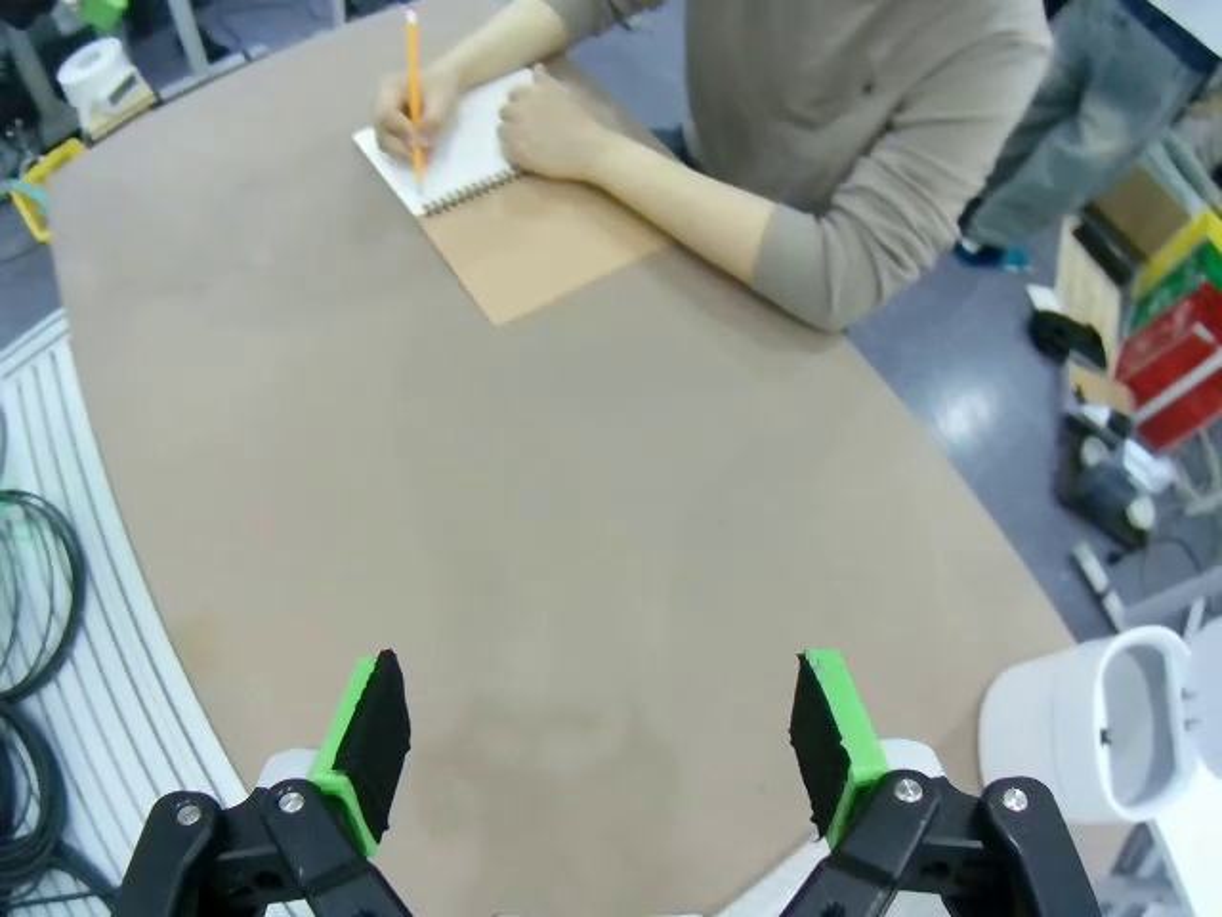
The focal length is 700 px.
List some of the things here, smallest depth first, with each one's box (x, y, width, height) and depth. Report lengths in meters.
white plastic container: [980, 625, 242, 198]; 0.423 m
black cable: [50, 841, 66, 68]; 0.440 m
black cable: [0, 489, 88, 214]; 0.550 m
spiral notebook: [353, 69, 180, 149]; 0.604 m
white tape roll: [57, 38, 80, 88]; 1.185 m
red box: [1117, 285, 105, 166]; 1.572 m
cardboard box: [1065, 357, 71, 59]; 1.695 m
green box: [1128, 241, 94, 93]; 1.707 m
cardboard box: [1092, 166, 99, 96]; 1.943 m

